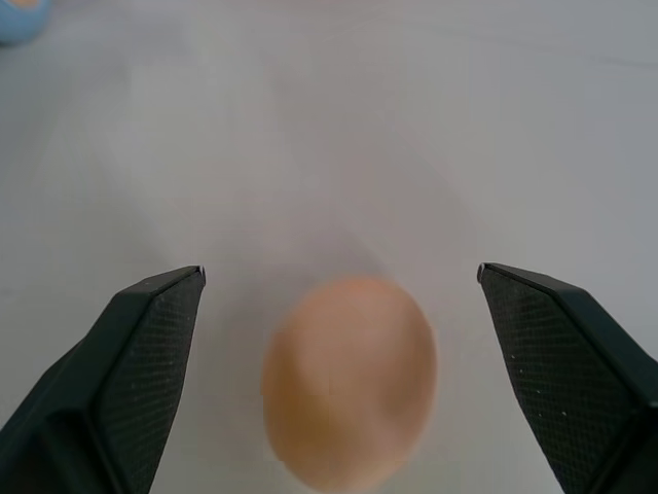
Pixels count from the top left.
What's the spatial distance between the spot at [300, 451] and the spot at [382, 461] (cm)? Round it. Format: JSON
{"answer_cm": 2}
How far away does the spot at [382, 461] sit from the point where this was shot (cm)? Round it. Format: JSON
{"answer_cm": 9}
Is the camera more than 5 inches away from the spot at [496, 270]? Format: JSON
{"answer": false}
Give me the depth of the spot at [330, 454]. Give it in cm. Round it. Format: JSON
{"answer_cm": 9}
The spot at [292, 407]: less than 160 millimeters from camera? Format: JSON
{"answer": true}
